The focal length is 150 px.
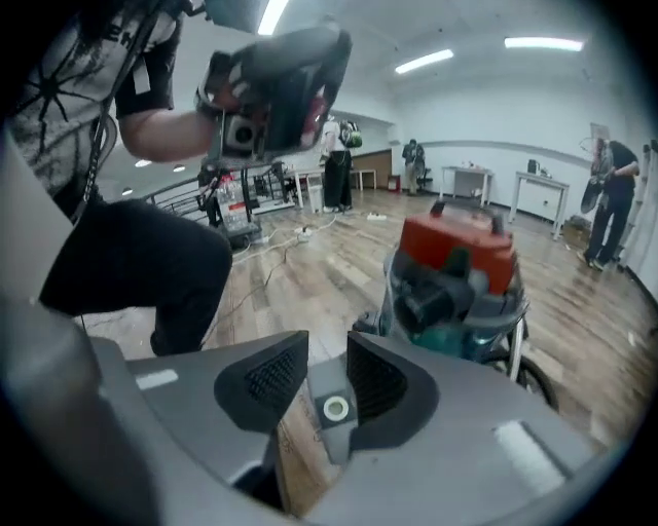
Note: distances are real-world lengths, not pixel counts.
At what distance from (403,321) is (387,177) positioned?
20.575ft

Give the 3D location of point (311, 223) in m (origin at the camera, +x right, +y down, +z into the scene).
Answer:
(-0.253, -0.424, 1.928)

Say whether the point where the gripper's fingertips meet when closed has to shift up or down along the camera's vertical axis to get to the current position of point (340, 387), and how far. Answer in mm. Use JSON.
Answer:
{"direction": "down", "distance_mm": 324}

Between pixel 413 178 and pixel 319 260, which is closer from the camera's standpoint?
pixel 319 260

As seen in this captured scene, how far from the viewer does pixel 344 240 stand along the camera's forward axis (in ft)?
4.359

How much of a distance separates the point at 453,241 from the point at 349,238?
1.185 m

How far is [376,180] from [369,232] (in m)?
5.352

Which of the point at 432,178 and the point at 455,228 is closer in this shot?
the point at 455,228

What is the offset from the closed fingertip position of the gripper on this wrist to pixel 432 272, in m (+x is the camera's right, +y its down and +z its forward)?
(0.164, -0.028, 0.110)

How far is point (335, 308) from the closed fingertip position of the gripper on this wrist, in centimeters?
57.9

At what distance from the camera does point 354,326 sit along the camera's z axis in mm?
514

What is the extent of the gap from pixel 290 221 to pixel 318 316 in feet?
5.860

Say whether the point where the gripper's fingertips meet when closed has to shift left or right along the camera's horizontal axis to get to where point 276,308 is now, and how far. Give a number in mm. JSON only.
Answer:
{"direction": "left", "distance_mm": 249}

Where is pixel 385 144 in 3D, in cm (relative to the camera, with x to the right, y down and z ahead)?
(191.5, -400.5, 465.5)

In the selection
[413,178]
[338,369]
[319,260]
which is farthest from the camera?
[413,178]

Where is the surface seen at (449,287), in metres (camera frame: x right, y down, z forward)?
(0.141, 0.036, 0.157)

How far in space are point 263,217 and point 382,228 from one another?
7.024ft

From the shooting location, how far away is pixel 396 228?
1513 mm

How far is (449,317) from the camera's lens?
0.154 m

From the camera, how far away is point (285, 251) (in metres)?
1.244

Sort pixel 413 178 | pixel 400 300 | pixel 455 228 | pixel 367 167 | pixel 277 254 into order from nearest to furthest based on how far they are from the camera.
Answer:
pixel 400 300 < pixel 455 228 < pixel 277 254 < pixel 413 178 < pixel 367 167

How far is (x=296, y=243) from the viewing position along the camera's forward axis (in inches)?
53.57

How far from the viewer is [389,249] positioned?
3.668 ft

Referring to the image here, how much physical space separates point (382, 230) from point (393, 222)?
33.8 cm

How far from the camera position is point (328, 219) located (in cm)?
201.6

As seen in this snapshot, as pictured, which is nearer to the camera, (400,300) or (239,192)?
(400,300)

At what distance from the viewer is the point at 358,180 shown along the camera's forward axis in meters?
6.126
